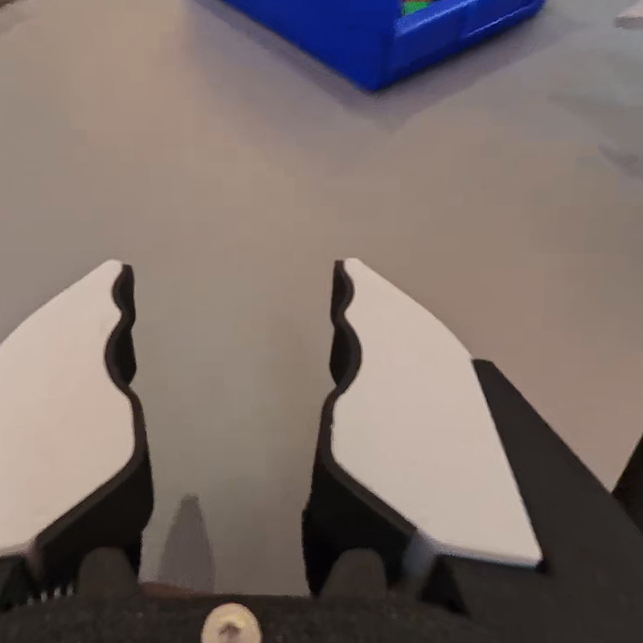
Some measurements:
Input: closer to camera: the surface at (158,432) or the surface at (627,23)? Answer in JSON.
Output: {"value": "surface at (158,432)"}
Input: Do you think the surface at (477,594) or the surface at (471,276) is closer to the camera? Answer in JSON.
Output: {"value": "surface at (477,594)"}
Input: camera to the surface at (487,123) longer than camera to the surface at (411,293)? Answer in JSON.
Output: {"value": true}
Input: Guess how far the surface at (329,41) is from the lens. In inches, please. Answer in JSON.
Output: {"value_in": 13.6}
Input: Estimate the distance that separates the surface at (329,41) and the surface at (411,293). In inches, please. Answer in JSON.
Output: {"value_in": 8.4}
